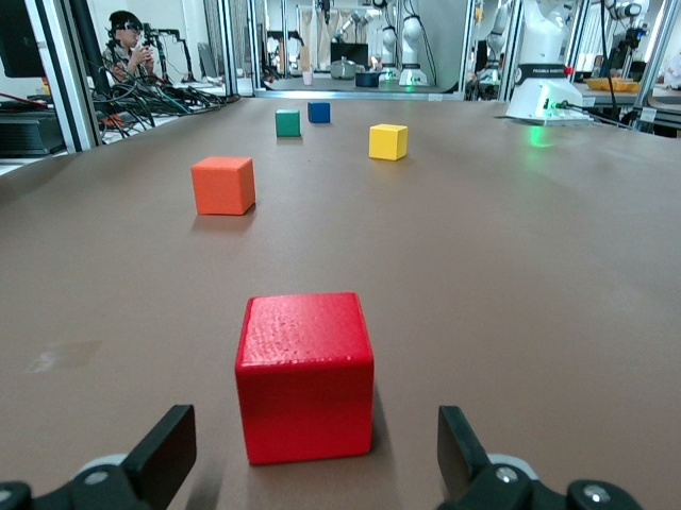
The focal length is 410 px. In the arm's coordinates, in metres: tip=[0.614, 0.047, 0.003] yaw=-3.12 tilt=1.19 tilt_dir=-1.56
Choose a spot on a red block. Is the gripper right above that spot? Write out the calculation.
Red block: pixel (303, 367)
Where the gripper would land: (317, 415)
Gap right in the image ~ -0.004 m
Gap up in the image ~ -0.005 m, after correcting for the viewing angle (in raw pixels, the point is above the landing spot)
Image right, in the arm's axes = (cos(yaw), sin(yaw)) = (cos(-3.12), sin(-3.12)) = (-1.000, -0.022)
Image up, in the arm's axes = (-sin(yaw), cos(yaw)) = (0.022, -1.000)
Move = gap right * image right + gap up * image up = -0.004 * (-1.000, -0.022) + (-0.005) * (0.022, -1.000) = (0.004, 0.005) m
Goal = tip + move = (0.614, 0.047) + (0.004, 0.005) = (0.618, 0.052) m
Distance to move = sqrt(0.004**2 + 0.005**2) = 0.006 m
Lined up (within 0.02 m)? 0.006 < 0.02, so yes
